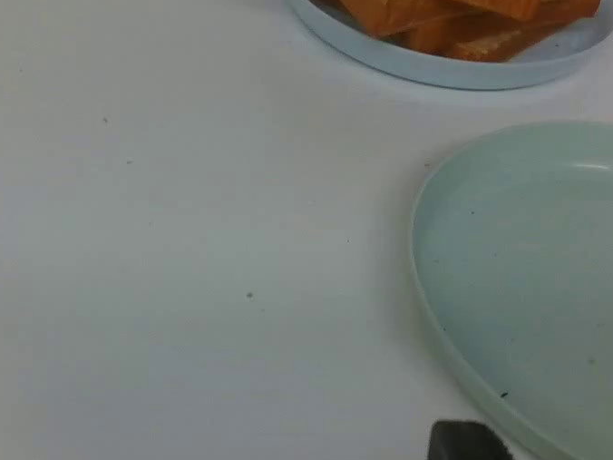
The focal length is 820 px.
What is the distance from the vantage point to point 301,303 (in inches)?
11.43

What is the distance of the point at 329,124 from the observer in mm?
373

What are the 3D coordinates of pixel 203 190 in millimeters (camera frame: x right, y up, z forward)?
(-41, 16, 329)

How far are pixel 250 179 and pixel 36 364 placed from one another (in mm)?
122

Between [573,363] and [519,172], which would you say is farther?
[519,172]

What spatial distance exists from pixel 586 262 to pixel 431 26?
0.443 ft

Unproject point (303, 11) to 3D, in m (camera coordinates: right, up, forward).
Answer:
(-0.002, 0.111, 0.424)

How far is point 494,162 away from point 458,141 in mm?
30

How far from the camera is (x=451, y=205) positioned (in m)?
0.33

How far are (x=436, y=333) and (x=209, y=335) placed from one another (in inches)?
2.99

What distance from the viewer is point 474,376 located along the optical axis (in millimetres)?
255

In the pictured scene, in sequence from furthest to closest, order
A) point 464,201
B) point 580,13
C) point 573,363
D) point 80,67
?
point 580,13 → point 80,67 → point 464,201 → point 573,363

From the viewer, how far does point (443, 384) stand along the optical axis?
272 mm

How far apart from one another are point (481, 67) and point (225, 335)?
197mm

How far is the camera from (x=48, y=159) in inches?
12.98

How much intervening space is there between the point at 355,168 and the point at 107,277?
120 mm

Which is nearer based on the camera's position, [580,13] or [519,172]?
[519,172]

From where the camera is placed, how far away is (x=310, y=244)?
12.36 inches

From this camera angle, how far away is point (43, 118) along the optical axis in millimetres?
349

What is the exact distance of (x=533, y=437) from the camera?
0.25m

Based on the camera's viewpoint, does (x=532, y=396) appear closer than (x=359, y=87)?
Yes

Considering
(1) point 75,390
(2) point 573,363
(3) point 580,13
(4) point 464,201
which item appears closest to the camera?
(1) point 75,390

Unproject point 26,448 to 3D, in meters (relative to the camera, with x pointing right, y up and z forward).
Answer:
(-0.082, -0.064, 0.233)
